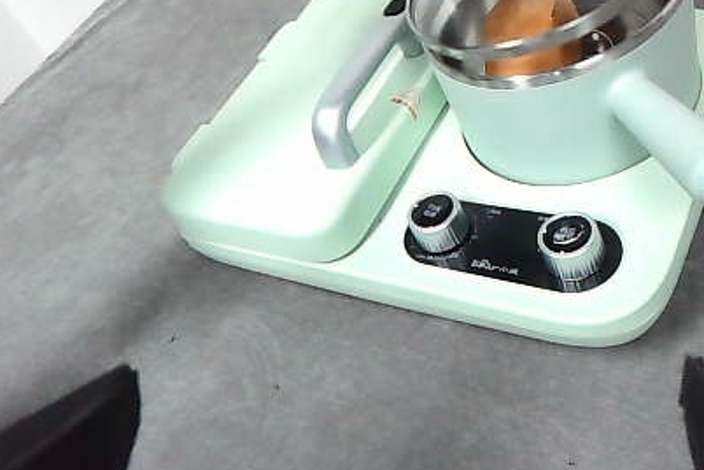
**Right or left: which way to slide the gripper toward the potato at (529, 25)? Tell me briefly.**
Compared with the jaws, the potato at (529, 25) is off to the right.

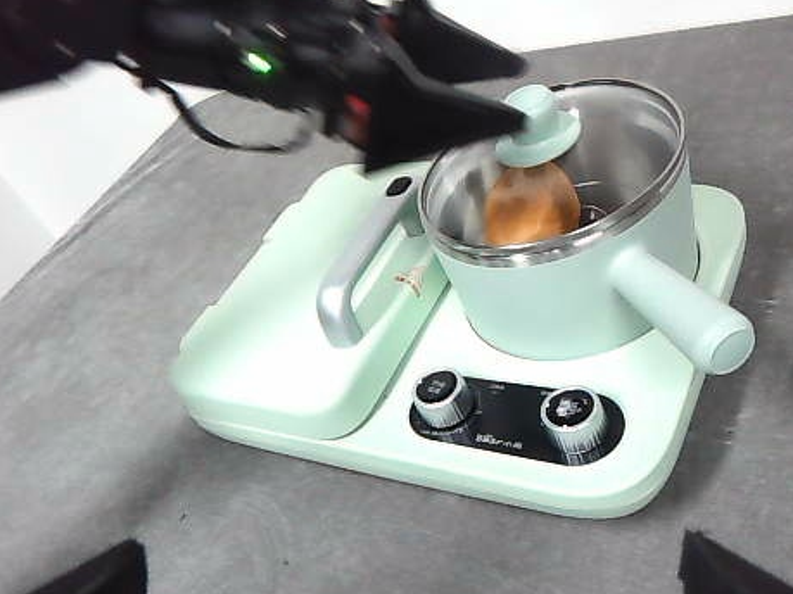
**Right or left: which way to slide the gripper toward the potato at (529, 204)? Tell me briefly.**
Compared with the jaws, the potato at (529, 204) is off to the right.

